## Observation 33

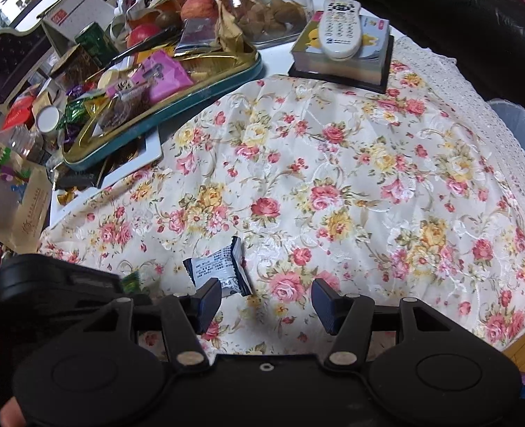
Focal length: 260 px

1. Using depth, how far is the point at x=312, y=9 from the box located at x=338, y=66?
roughly 13.7 cm
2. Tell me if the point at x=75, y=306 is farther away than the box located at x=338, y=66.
no
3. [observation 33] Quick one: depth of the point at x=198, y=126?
roughly 27.5 cm
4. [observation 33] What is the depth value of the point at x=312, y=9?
roughly 29.7 cm
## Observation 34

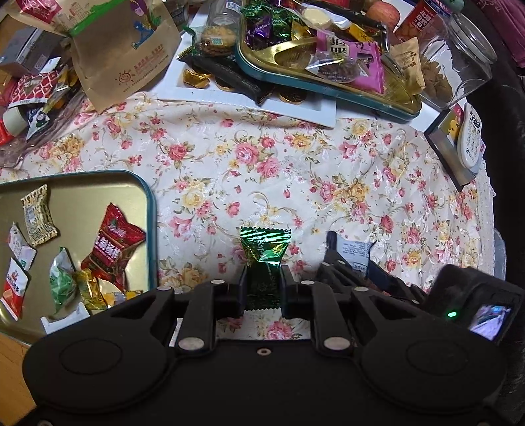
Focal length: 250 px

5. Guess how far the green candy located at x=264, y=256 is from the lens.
roughly 14.8 cm
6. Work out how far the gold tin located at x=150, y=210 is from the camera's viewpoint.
roughly 23.0 cm
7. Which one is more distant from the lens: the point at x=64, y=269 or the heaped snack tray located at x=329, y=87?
the heaped snack tray located at x=329, y=87
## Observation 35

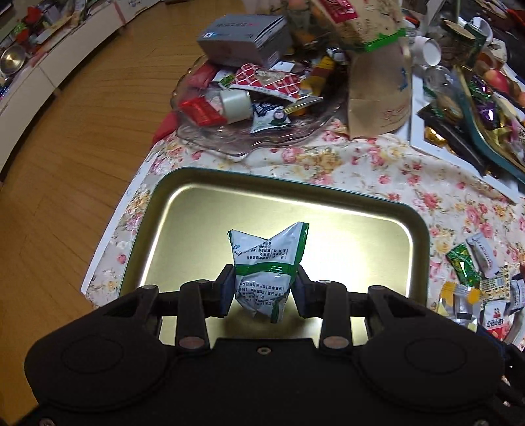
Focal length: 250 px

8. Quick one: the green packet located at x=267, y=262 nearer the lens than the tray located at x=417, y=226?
yes
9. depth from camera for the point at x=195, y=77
roughly 33.6 cm
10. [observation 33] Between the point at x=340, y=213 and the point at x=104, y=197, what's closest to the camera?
the point at x=340, y=213
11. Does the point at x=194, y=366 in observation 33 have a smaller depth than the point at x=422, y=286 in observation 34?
yes
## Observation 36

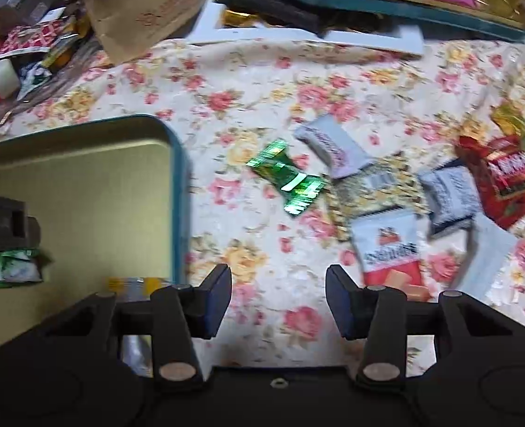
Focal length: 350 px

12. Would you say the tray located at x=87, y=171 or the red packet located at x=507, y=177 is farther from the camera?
the tray
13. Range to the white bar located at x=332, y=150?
roughly 24.2 cm
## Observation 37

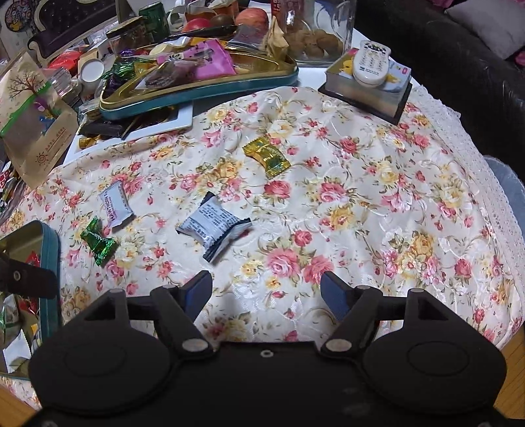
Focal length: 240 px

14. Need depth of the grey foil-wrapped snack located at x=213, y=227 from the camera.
roughly 20.4 cm
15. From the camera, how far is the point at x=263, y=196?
roughly 23.9 cm
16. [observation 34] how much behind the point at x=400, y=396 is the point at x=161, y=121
roughly 21.8 cm
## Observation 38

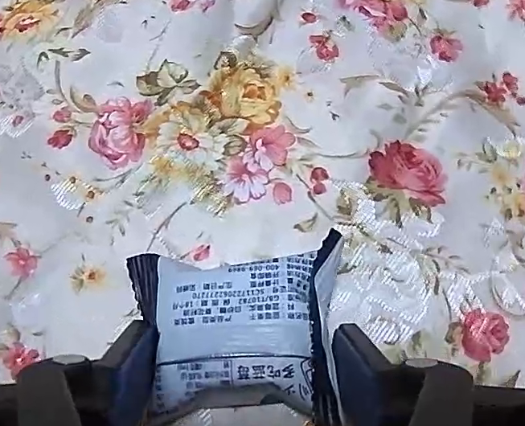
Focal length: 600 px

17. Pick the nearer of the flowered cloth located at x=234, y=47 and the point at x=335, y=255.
the point at x=335, y=255
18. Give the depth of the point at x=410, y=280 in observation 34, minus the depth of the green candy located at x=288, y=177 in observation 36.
4.1 cm
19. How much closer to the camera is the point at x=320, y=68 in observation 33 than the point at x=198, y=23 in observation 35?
78.6 cm
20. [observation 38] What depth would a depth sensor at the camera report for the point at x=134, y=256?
roughly 16.2 cm
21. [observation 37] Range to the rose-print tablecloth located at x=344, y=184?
roughly 24.4 cm
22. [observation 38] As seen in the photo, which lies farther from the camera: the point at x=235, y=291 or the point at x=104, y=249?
the point at x=104, y=249
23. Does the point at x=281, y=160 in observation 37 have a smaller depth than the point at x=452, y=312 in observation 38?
no
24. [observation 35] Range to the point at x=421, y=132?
roughly 27.9 cm
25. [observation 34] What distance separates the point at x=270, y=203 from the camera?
roughly 27.4 cm
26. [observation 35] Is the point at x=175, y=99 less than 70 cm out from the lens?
yes
